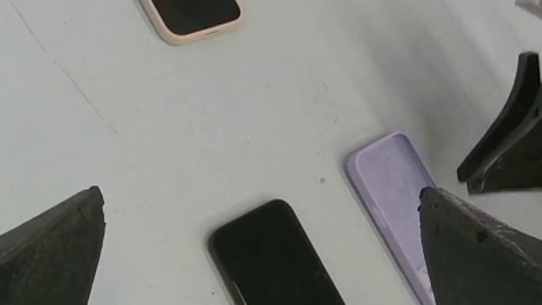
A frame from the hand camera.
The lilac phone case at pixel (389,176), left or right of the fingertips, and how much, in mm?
106 mm to the right
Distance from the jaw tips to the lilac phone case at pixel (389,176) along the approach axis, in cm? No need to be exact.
18 cm
